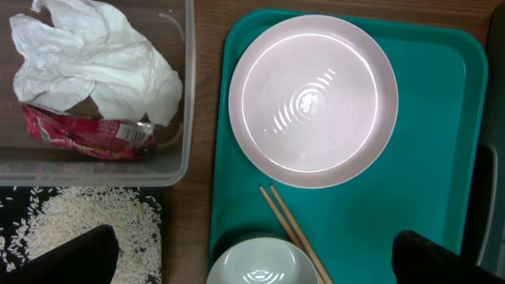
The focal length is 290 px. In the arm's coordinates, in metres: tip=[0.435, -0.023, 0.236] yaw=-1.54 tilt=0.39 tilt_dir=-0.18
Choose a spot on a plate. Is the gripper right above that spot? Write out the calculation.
Plate: pixel (313, 95)
Going straight down, the gripper lands at: (237, 152)
Error right in the image ~ 0.085 m
Error up in the image ~ 0.066 m
Image right, in the arm's axes = (cos(yaw), sin(yaw)) = (cos(-1.54), sin(-1.54)) = (0.031, -1.000)
Image up, in the arm's axes = (-sin(yaw), cos(yaw)) = (1.000, 0.031)
Move = error right * image right + error up * image up = 0.085 * (0.031, -1.000) + 0.066 * (1.000, 0.031) = (0.069, -0.083) m
Goal = tip + move = (0.435, -0.023) + (0.069, -0.083) = (0.504, -0.106) m
Distance to move = sqrt(0.069**2 + (-0.083)**2) = 0.108 m
Lined up (within 0.02 m)? 0.108 >= 0.02, so no
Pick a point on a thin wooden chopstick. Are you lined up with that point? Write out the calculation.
Thin wooden chopstick: pixel (264, 192)
Going straight down, the gripper lands at: (237, 152)
Error right in the image ~ 0.032 m
Error up in the image ~ -0.046 m
Image right, in the arm's axes = (cos(yaw), sin(yaw)) = (cos(-1.54), sin(-1.54)) = (0.031, -1.000)
Image up, in the arm's axes = (-sin(yaw), cos(yaw)) = (1.000, 0.031)
Move = error right * image right + error up * image up = 0.032 * (0.031, -1.000) + (-0.046) * (1.000, 0.031) = (-0.045, -0.033) m
Goal = tip + move = (0.435, -0.023) + (-0.045, -0.033) = (0.390, -0.056) m
Distance to move = sqrt((-0.045)**2 + (-0.033)**2) = 0.056 m
Lined up (within 0.02 m)? 0.056 >= 0.02, so no
